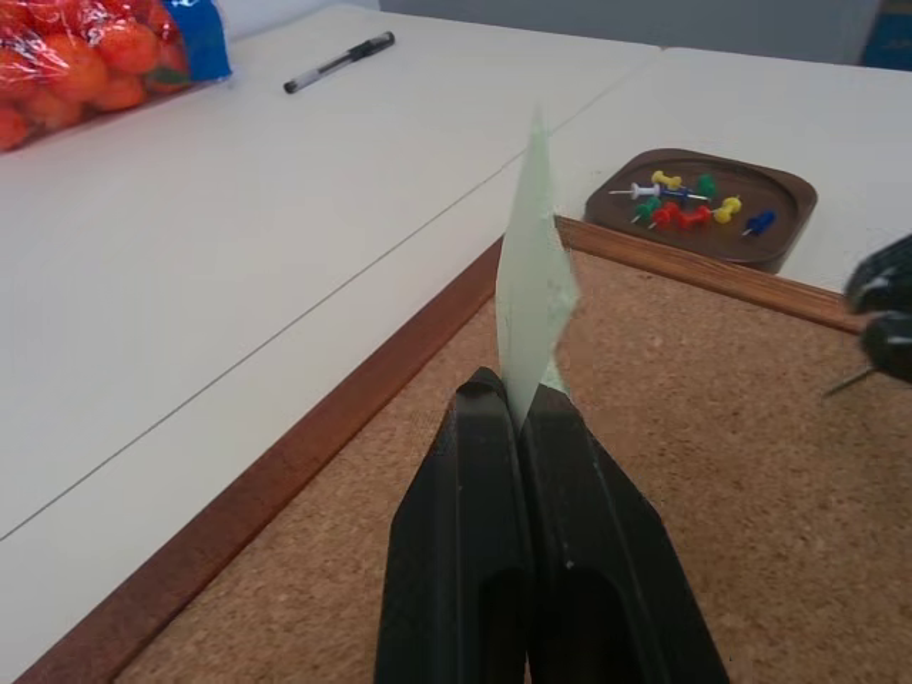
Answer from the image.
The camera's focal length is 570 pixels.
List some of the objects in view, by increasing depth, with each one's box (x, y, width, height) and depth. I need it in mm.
1. cork board: [120, 254, 792, 430]; 145 mm
2. brown wooden tray: [586, 148, 232, 124]; 263 mm
3. bag of oranges: [0, 0, 231, 151]; 391 mm
4. black pen: [284, 31, 111, 63]; 514 mm

